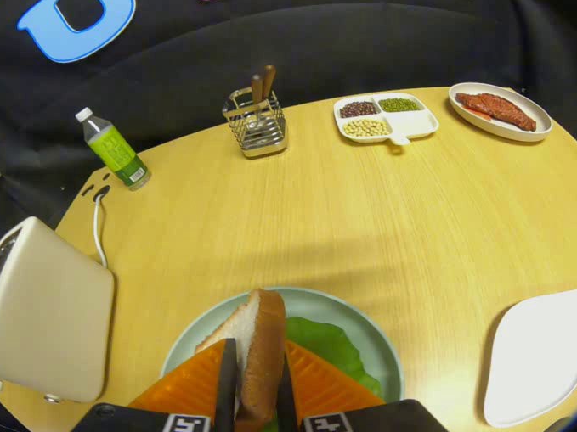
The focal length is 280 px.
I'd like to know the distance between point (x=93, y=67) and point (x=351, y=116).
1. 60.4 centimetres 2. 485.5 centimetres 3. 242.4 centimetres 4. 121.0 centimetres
1. 60.4 centimetres
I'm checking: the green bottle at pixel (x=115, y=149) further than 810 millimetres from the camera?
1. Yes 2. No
2. No
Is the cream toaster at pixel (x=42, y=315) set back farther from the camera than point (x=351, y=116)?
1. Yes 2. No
2. No
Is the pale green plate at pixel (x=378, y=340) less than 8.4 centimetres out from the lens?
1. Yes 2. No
2. No
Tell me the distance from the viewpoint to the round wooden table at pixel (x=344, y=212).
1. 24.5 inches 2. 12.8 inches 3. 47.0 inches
2. 12.8 inches
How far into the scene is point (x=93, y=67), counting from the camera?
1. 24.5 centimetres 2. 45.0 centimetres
2. 45.0 centimetres
